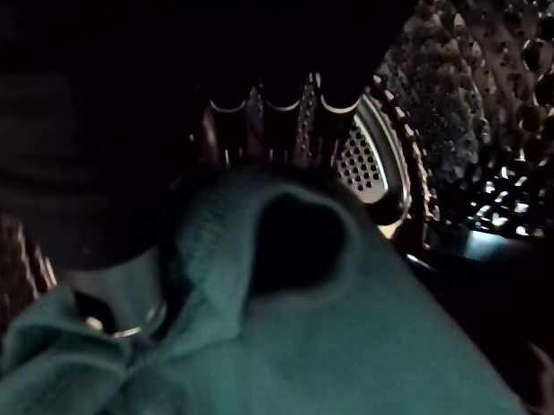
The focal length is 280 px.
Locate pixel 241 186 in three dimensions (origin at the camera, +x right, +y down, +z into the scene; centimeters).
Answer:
(-1.2, -0.7, 9.6)

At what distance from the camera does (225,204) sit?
0.09 m

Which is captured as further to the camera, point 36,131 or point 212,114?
point 212,114

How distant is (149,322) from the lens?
0.291ft

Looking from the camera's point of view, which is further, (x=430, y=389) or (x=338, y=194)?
(x=338, y=194)

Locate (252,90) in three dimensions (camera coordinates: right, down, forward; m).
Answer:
(-0.009, -0.041, 0.102)

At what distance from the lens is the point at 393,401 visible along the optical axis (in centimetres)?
7.5

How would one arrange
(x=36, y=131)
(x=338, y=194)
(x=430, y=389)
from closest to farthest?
(x=36, y=131)
(x=430, y=389)
(x=338, y=194)

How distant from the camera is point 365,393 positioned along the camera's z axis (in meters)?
0.08

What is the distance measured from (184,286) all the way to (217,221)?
0.90 inches

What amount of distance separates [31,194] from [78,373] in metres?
0.06

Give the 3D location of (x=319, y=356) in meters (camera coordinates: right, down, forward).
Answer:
(0.013, 0.044, 0.081)

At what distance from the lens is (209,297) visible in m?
0.09

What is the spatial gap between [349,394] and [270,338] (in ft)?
0.09

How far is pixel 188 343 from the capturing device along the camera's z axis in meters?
0.08

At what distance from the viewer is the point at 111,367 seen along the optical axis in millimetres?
86

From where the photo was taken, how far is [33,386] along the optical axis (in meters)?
0.08

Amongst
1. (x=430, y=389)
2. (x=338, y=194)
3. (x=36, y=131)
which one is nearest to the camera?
(x=36, y=131)

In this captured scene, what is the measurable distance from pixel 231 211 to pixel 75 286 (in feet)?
0.17

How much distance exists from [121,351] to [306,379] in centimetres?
5.9

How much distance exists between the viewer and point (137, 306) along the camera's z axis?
0.281 ft

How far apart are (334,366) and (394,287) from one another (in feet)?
0.11

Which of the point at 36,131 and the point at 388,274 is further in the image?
the point at 388,274
